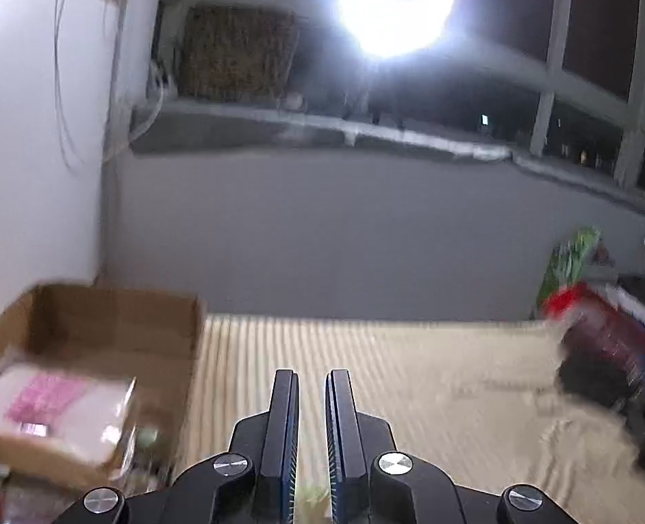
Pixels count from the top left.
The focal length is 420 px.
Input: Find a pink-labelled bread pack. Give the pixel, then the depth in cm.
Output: (53, 419), 19.7 centimetres
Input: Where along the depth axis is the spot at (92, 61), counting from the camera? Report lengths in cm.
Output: 52.1
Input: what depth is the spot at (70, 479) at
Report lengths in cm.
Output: 18.5
